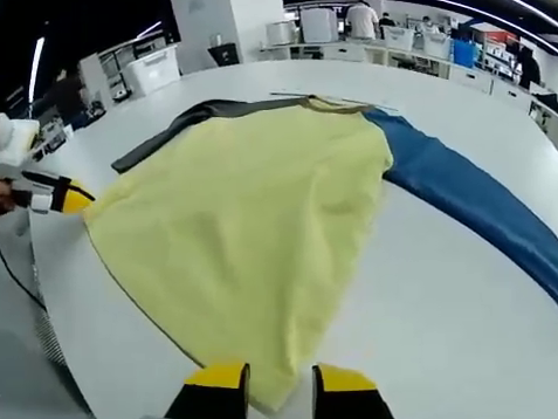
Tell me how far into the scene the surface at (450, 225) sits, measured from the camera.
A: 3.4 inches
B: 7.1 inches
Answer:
B
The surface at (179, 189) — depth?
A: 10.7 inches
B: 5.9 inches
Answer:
A
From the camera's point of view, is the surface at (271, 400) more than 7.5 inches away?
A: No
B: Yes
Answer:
A
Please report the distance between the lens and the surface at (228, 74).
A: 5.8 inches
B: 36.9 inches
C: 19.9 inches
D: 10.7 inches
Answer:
B
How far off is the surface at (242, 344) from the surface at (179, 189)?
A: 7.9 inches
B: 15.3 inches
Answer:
A
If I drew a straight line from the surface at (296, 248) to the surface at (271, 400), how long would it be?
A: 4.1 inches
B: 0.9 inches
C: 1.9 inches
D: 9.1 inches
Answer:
A
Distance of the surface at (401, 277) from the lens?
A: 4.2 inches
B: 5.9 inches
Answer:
B
